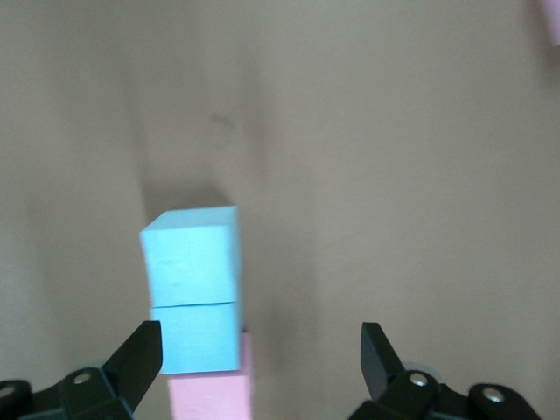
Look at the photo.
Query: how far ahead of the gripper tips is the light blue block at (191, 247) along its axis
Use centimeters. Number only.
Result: 7.4
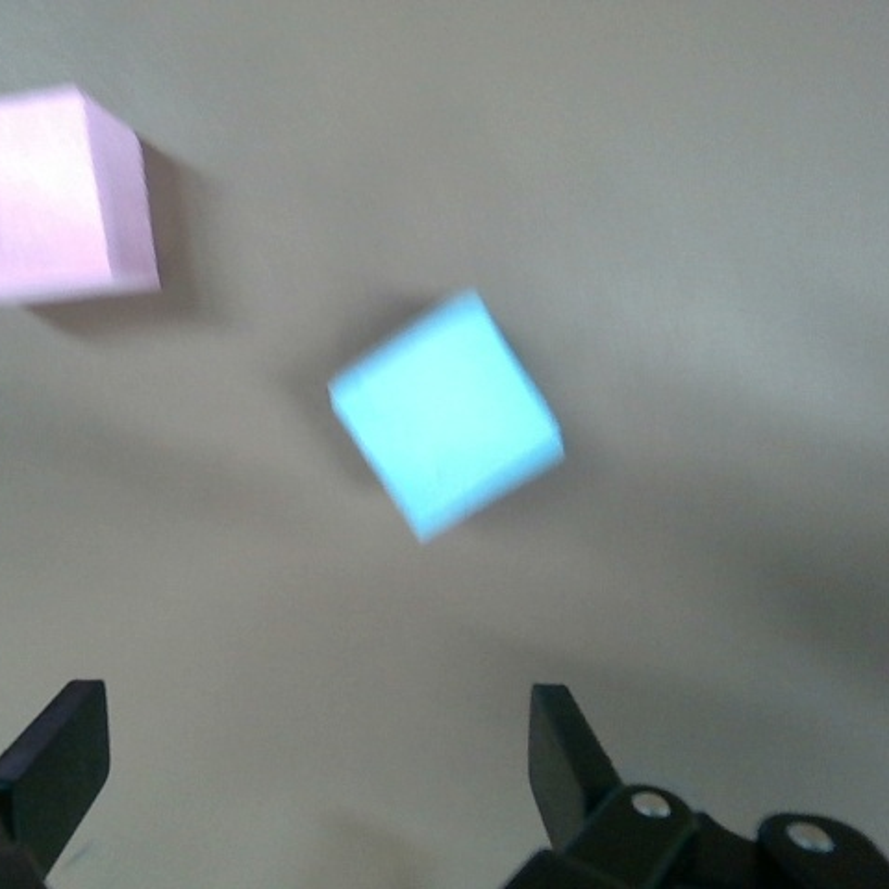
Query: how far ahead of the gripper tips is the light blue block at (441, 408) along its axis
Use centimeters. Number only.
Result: 8.1
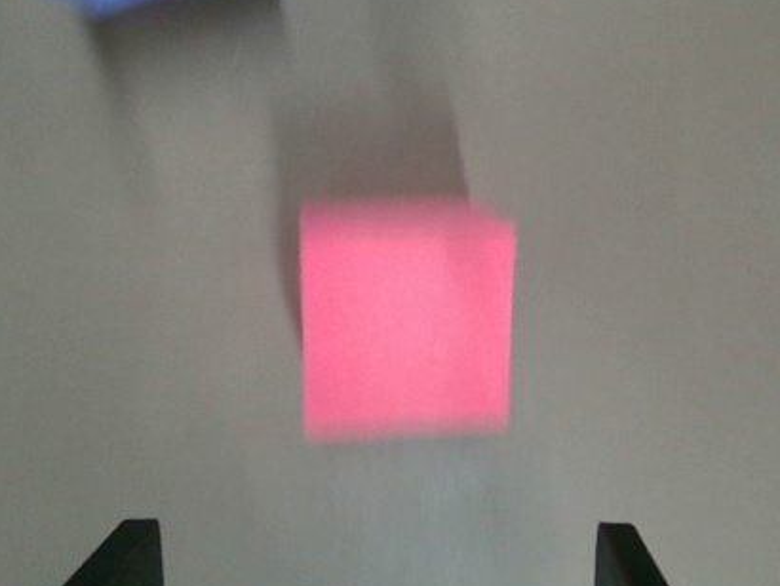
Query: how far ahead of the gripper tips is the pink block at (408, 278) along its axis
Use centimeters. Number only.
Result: 4.9
